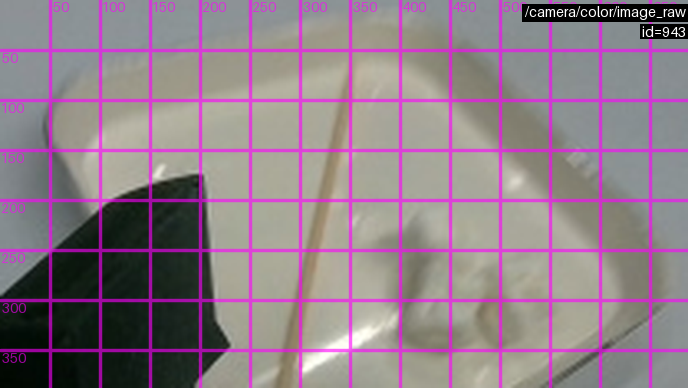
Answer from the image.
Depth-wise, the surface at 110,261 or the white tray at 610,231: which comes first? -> The surface at 110,261.
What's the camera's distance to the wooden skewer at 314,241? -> Around 8.5 in.
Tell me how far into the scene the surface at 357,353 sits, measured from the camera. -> Around 7.6 in.
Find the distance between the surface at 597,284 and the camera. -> Around 8.9 in.
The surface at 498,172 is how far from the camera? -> Around 10.0 in.
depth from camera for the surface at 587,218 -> Around 9.3 in.
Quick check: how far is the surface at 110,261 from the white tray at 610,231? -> Around 7.6 in.
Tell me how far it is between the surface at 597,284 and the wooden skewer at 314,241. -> Around 3.7 in.
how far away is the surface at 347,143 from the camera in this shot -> Around 9.8 in.
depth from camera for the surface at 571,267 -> Around 9.0 in.
